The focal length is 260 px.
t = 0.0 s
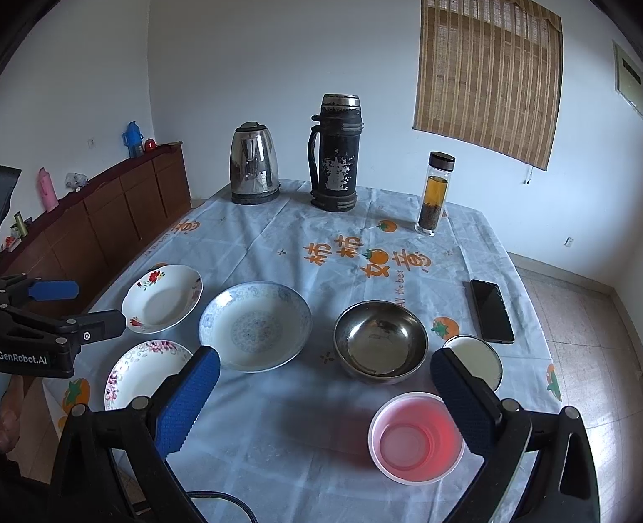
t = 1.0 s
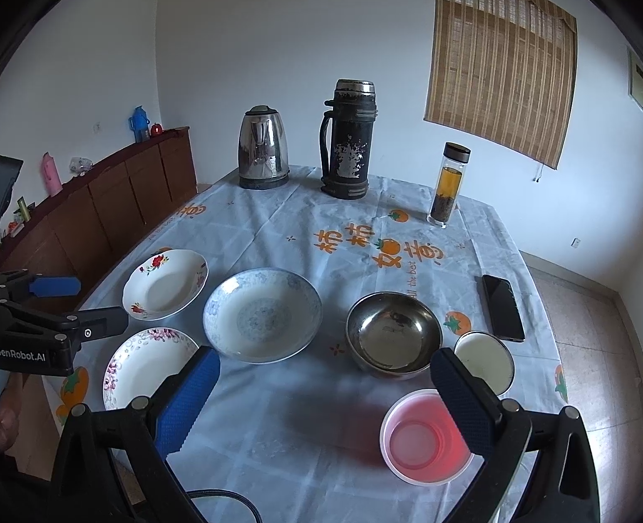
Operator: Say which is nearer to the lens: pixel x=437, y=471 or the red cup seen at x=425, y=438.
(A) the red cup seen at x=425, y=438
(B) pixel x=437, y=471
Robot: (B) pixel x=437, y=471
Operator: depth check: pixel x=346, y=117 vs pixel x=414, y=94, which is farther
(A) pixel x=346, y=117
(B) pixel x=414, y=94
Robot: (B) pixel x=414, y=94
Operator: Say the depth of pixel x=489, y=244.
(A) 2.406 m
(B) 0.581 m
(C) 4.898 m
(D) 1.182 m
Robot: (B) 0.581 m
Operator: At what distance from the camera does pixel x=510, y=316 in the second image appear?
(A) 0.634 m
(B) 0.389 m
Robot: (B) 0.389 m
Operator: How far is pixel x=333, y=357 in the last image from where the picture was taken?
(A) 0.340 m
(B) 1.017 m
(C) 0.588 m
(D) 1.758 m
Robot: (A) 0.340 m
